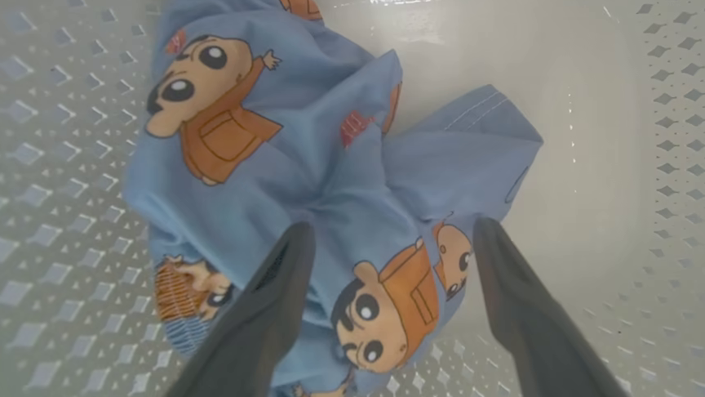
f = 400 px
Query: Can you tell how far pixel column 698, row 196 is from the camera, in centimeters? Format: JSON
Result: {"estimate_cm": 16.4}
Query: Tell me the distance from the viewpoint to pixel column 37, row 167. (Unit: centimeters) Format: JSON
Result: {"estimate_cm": 12.6}
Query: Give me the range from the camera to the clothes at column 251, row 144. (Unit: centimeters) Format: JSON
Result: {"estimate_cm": 12.9}
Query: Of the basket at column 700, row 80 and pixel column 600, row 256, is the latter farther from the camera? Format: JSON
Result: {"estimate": true}
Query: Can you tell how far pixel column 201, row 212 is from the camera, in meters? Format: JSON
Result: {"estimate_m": 0.120}
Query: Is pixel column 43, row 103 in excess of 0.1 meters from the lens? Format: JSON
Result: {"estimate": true}
